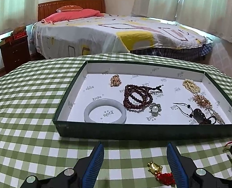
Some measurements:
depth of the jewelry tray located at 148,131
=> 16.7 centimeters, roughly.
I need to know which is nearer the camera, the small gold charm located at 154,166 or the spot at pixel 74,79.
=> Going with the small gold charm located at 154,166.
What is the true 3D distance from the jewelry tray located at 148,131 to the checked tablecloth located at 24,146?
=> Approximately 19.0 centimeters.
How far off is the checked tablecloth located at 24,146 from whoever took this picture?
=> Estimated at 16.7 centimeters.
Depth reading at the spot at pixel 187,121?
=> 21.1 centimeters, roughly.
Compute the depth of the spot at pixel 149,164 in camera coordinates.
=> Around 14.8 centimeters.
For this image, determine the depth of the spot at pixel 196,130.
=> Its depth is about 16.5 centimeters.
Depth estimate for the spot at pixel 173,170, please.
=> It's 8.3 centimeters away.
